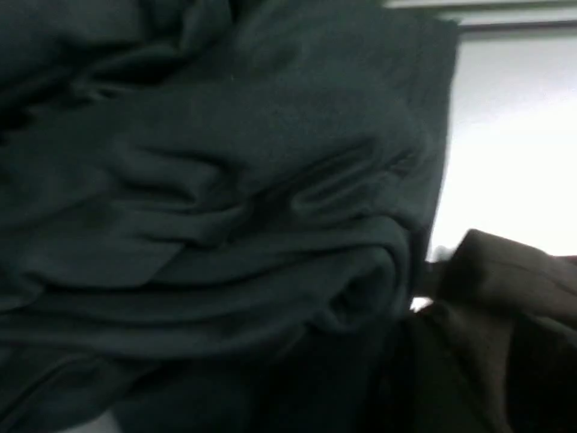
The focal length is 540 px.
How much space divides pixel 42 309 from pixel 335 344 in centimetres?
7.6

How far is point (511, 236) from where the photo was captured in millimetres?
179

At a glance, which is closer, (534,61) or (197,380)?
(197,380)

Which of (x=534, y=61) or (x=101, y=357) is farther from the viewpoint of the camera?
(x=534, y=61)

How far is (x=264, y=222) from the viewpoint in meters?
0.138

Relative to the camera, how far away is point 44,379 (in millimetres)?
133

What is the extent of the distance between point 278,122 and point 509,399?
81mm

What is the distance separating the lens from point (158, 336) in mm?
135

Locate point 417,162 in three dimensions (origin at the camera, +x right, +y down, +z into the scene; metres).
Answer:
(0.035, -0.015, 0.149)

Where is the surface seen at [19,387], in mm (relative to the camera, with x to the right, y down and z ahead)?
(-66, 42, 132)

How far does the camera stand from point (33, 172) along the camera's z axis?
13.2 centimetres

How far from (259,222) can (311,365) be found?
0.042m

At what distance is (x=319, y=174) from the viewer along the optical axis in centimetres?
13.9

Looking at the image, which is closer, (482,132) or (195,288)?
(195,288)

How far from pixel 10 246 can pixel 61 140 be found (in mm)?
28

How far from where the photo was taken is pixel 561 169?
0.185 m

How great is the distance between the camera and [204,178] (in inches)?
5.23

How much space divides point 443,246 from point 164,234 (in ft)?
0.304

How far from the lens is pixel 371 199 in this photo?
14.1 cm

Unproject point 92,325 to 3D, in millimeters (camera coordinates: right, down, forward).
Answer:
(-48, 27, 133)
